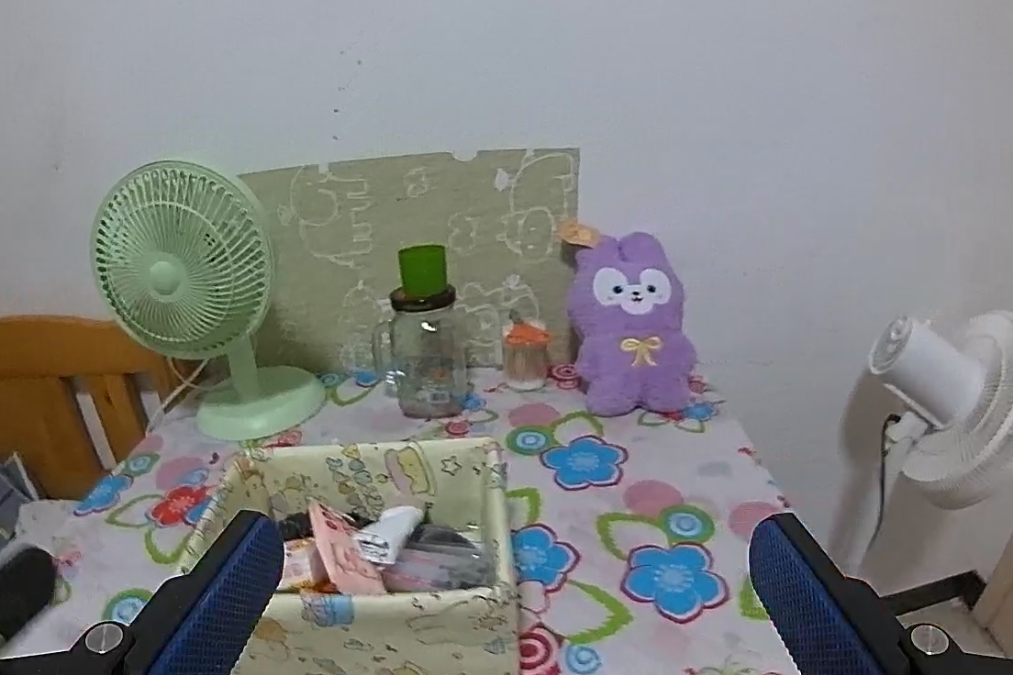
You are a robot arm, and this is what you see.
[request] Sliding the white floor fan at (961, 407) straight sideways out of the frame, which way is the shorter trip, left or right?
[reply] Right
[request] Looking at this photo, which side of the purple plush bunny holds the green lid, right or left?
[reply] Left
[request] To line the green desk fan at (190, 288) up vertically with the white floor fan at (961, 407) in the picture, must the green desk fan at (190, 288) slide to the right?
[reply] Yes
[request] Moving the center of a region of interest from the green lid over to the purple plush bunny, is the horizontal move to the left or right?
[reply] Right
